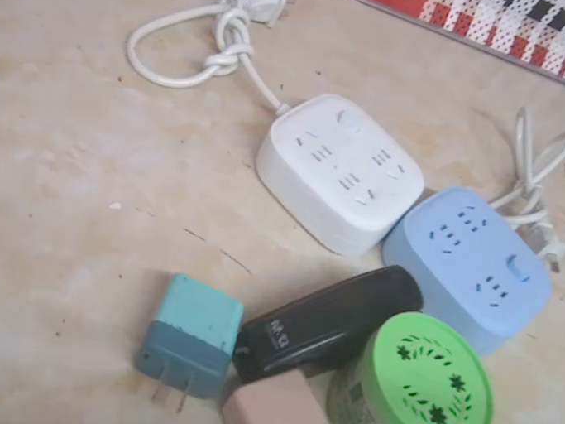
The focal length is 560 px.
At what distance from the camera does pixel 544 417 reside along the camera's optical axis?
354mm

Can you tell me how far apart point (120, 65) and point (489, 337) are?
29.1 centimetres

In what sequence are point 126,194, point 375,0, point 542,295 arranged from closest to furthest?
1. point 126,194
2. point 542,295
3. point 375,0

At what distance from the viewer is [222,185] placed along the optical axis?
1.179 feet

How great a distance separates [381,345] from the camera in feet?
0.87

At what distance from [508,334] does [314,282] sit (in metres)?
0.12

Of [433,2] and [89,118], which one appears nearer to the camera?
[89,118]

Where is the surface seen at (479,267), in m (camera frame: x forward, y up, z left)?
(0.369, -0.035, -0.126)

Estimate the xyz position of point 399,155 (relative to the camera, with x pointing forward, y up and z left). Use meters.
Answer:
(0.406, 0.034, -0.081)

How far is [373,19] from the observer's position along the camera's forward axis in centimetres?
58.5

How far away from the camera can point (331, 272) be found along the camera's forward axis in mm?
354

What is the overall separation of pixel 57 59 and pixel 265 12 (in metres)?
0.18

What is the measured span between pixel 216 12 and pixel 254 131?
4.38 inches

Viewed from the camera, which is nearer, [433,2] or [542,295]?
[542,295]

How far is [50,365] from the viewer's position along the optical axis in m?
0.24

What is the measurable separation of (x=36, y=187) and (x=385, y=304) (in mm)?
196

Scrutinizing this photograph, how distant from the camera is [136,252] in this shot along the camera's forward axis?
30.2 centimetres

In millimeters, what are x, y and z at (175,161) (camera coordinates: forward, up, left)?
(356, 28, 68)

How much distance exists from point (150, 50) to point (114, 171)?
11.7cm

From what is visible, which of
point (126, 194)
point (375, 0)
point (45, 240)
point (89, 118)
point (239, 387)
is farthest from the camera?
point (375, 0)

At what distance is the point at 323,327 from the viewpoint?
277mm

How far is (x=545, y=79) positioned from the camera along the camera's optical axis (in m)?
0.66

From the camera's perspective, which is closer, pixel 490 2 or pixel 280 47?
pixel 280 47
